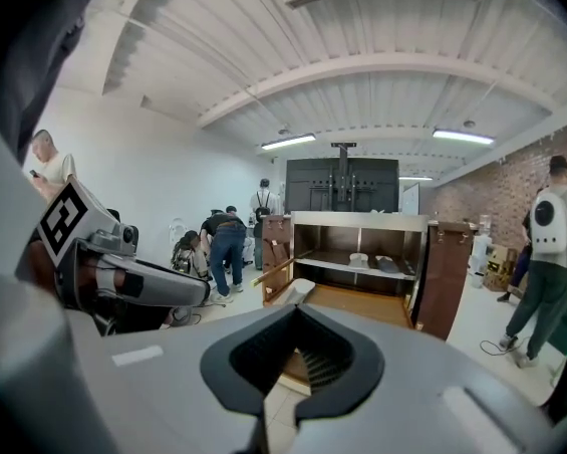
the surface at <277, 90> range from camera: 5.3 feet
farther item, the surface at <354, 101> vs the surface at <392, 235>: the surface at <354, 101>
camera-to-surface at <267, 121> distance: 8.7 feet
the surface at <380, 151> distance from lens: 10.9 feet
